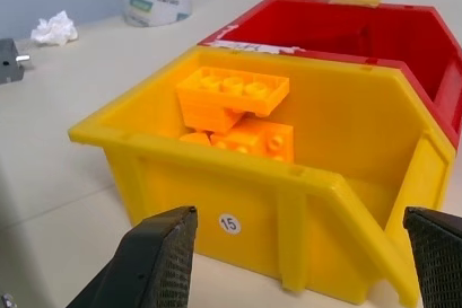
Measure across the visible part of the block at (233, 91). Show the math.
True span ≈ 6.4 cm
Opposite edges: (177, 88), (285, 94)
Apparent span = √((285 - 177)² + (94 - 88)²) = 108 px
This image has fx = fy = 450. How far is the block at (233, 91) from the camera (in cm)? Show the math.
Depth = focal length · true span / apparent span = 450 · 6.4 / 108 = 26.7 cm
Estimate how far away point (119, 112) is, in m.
0.236
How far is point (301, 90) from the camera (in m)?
0.271
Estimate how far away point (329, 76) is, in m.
0.257
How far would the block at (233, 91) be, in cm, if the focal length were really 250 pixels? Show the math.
Depth = focal length · true span / apparent span = 250 · 6.4 / 108 = 14.8 cm
